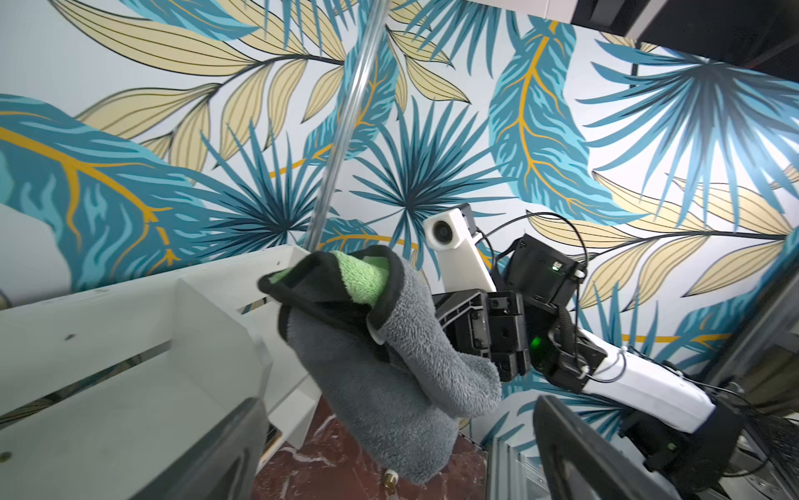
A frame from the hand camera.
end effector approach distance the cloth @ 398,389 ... 2.3 in
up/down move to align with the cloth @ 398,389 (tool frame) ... down: 2.7 in
